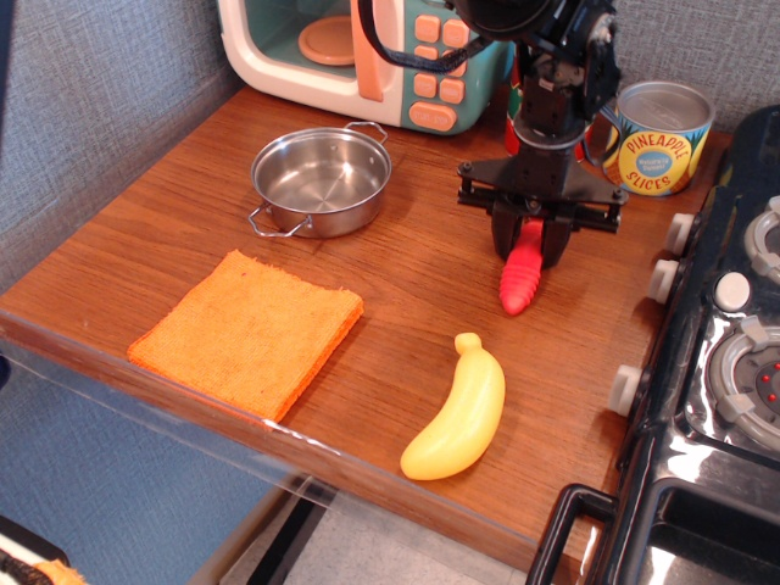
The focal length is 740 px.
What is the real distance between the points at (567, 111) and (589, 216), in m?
0.088
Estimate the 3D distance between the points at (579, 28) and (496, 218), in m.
0.150
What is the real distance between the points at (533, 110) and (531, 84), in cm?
1.6
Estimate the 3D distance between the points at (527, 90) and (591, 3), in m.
0.067
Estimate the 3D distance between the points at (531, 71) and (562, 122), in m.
0.032
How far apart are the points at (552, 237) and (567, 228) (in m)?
0.013
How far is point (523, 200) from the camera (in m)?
0.469
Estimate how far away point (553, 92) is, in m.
0.387
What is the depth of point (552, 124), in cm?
40.2
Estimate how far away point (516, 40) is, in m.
0.382
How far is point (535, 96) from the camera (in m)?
0.398
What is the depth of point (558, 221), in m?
0.456
